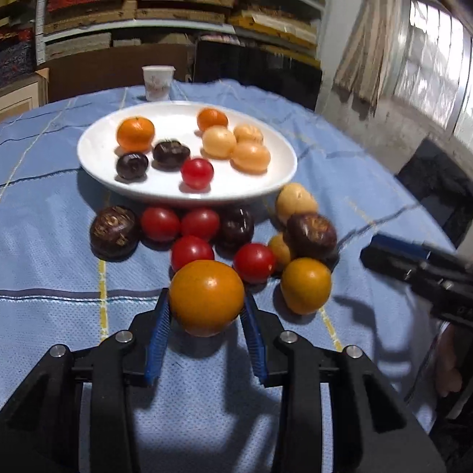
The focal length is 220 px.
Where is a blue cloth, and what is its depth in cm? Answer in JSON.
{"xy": [17, 288], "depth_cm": 12.6}
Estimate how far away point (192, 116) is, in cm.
32.2
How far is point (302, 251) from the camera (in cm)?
14.1
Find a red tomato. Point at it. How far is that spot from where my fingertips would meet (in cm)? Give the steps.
Where the fingertips would meet: at (204, 298), depth ≈ 13.1 cm
Red tomato: at (254, 261), depth ≈ 14.3 cm
Forward = object depth - fingertip depth = 14.3 - 13.1 = 1.2 cm
Right of the fingertips ≈ 3.2 cm
Down from the fingertips ≈ -2.1 cm
Distance = √(forward² + right² + down²) = √(1.2² + 3.2² + (-2.1)²) = 4.0 cm
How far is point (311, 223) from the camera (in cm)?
14.5
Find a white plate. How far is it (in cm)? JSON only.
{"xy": [173, 119], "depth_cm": 31.4}
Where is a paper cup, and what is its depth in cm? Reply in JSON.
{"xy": [156, 76], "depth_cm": 38.4}
